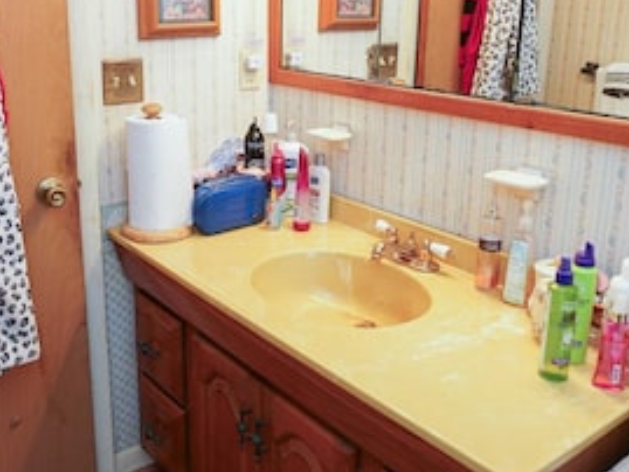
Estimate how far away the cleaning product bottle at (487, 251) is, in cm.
155.4
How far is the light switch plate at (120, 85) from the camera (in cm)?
189.6
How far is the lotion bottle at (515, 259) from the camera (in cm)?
148.7
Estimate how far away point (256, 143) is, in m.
2.107
